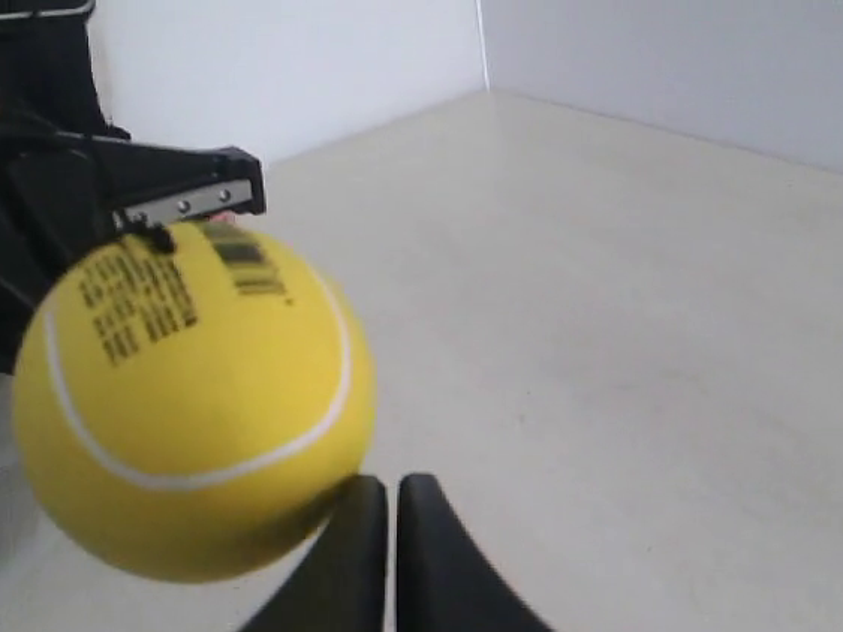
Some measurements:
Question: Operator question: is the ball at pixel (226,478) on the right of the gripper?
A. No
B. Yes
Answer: A

